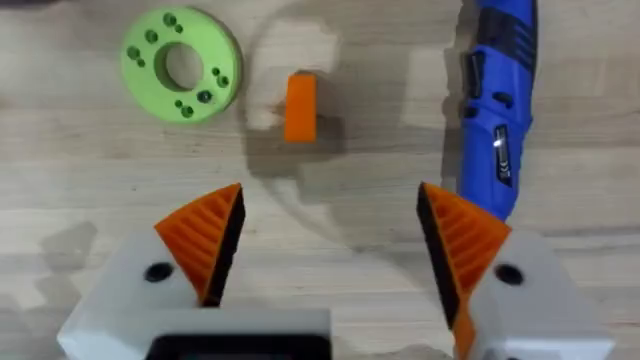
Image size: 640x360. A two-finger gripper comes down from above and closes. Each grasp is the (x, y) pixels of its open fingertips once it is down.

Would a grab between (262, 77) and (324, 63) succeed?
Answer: No

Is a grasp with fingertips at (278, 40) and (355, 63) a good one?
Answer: No

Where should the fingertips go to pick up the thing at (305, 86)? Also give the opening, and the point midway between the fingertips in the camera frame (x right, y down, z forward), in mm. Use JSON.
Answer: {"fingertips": [[271, 105], [330, 105]], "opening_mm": 41, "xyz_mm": [-16, -48, 254]}

